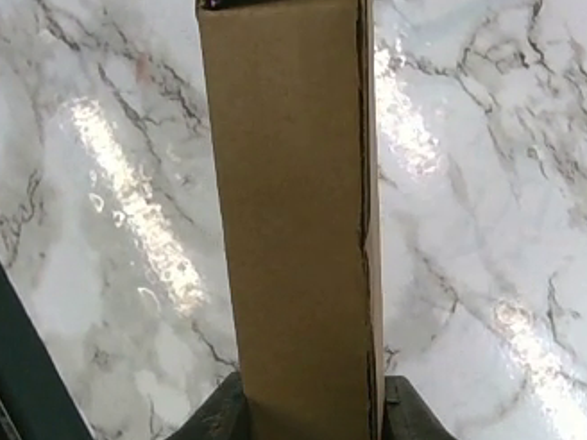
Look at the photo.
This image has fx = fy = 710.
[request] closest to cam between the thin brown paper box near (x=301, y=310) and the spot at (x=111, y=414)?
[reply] the thin brown paper box near (x=301, y=310)
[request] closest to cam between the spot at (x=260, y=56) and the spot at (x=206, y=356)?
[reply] the spot at (x=260, y=56)
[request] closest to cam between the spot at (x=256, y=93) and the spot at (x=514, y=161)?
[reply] the spot at (x=256, y=93)
